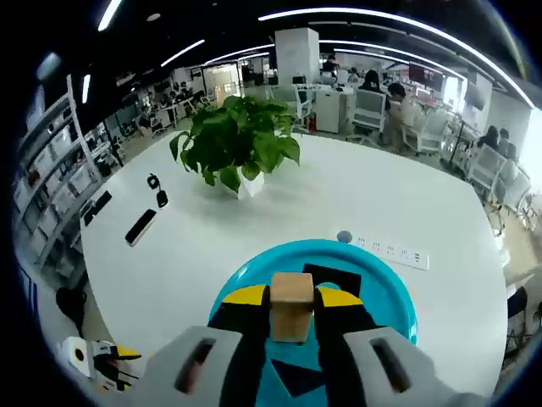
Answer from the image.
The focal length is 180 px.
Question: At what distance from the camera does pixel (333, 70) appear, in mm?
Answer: 3896 millimeters

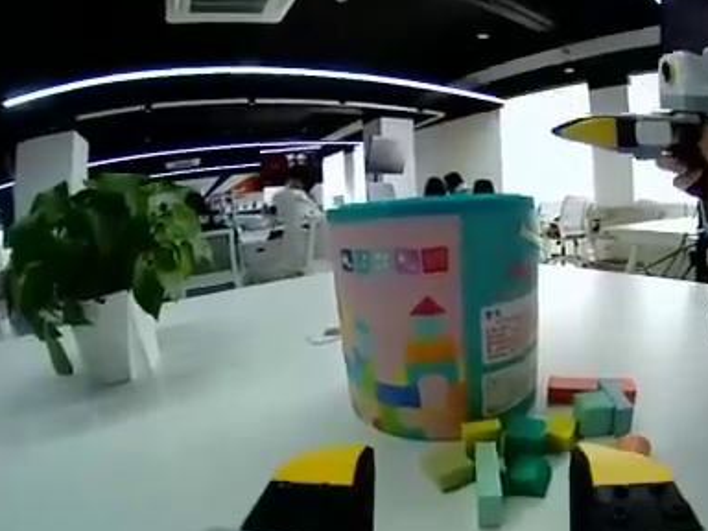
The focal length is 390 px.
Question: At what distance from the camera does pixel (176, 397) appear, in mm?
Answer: 447 millimeters

